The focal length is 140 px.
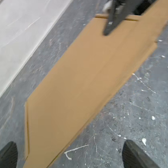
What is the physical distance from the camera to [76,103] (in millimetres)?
210

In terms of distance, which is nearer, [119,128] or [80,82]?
[80,82]

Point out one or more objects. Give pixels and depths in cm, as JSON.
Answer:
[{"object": "box", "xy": [86, 75], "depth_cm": 22.8}]

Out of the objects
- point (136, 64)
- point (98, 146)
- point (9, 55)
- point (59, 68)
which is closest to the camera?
point (136, 64)

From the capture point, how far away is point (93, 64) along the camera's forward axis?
227 millimetres

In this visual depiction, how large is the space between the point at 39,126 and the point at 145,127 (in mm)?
234

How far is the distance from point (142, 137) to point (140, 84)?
0.119m

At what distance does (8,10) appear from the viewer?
18.72 inches

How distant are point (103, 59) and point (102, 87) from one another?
0.167ft

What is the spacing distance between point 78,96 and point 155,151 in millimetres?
210

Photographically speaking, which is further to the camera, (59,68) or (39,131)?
(59,68)

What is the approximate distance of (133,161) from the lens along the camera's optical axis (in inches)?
3.24

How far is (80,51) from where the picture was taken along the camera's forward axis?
0.905 ft

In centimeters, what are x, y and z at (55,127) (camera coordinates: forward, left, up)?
(21.3, 4.5, -6.3)

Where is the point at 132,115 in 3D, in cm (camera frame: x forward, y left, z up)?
(34.8, -11.5, -6.9)

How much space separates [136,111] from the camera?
0.348 m

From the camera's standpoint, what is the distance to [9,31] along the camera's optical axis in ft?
1.659

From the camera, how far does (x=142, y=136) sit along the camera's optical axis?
1.064 feet
